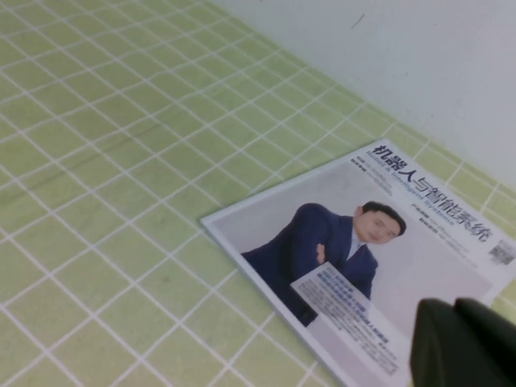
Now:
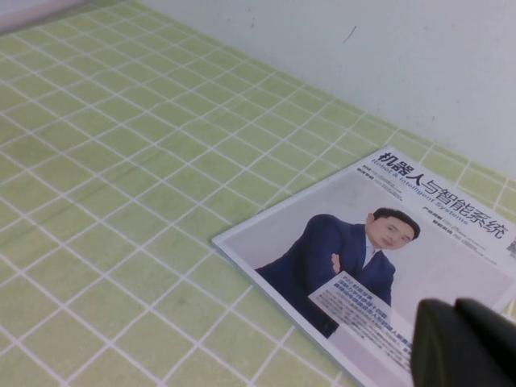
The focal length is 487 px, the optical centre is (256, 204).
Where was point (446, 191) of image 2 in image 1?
[436, 190]
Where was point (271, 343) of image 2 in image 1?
[251, 327]
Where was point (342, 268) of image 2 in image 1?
[326, 259]
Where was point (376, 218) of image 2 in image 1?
[364, 211]
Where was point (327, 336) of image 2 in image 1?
[306, 325]
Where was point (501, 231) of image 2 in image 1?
[486, 235]
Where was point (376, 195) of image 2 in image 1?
[366, 188]
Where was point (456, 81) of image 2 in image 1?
[459, 80]
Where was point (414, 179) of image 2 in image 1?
[406, 175]
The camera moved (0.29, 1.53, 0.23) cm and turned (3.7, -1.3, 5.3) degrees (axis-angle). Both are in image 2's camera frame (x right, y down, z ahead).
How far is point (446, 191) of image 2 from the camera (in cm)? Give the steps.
Match in image 1: (436, 190)
Lens distortion: small
With the camera's turn undone = (436, 190) rotated by (-3.7, 1.3, -5.3) degrees = (448, 204)
Parallax in y = 204 - 191 = 13 px
Pixels from centre = 204 - 204 = 0 px
Depth = (focal length * move down - pixels from centre * move ahead) / parallax = (487 * 1.53 - 0 * 0.23) / 13 = (745.11 - 0) / 13 = 745.11 / 13 = 57.3 cm
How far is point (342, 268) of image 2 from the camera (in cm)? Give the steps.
Match in image 1: (326, 259)
Lens distortion: small
With the camera's turn undone = (326, 259) rotated by (-3.7, 1.3, -5.3) degrees = (344, 284)
Parallax in y = 284 - 268 = 16 px
Pixels from centre = 284 - 204 = 80 px
Depth = (focal length * move down - pixels from centre * move ahead) / parallax = (487 * 1.53 - 80 * 0.23) / 16 = (745.11 - 18.4) / 16 = 726.71 / 16 = 45.4 cm
